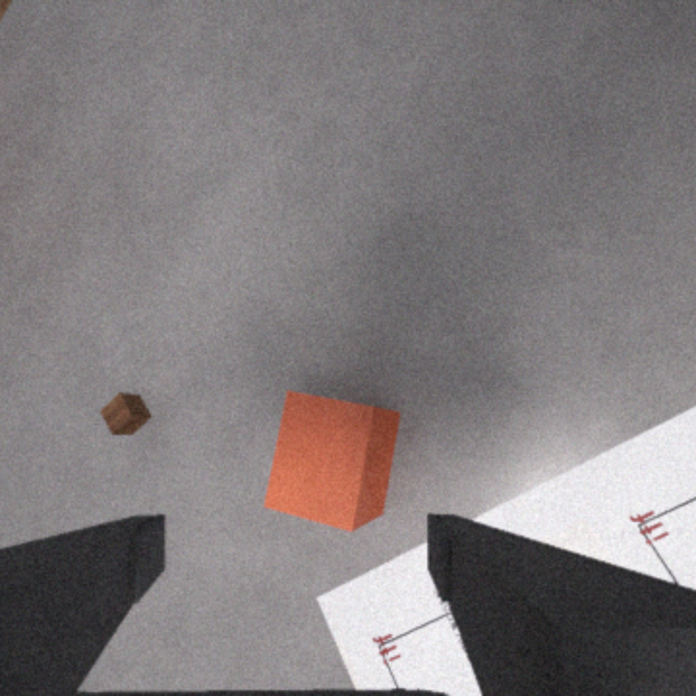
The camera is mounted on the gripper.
Should the jaws be shifted right to match up with the cube at pixel (x=126, y=414)?
Answer: No
Before grasping pixel (x=434, y=658), should you move the gripper right?
Answer: Yes
Determine the axial distance between the fingertips and the block at pixel (x=331, y=461).
Answer: 13.9 cm
Follow the gripper's pointing line: does it get within 2.7 cm of the block at pixel (x=331, y=461)?
Answer: Yes
What's the depth of the cube at pixel (x=126, y=414) in this frame?
Answer: 37.2 cm
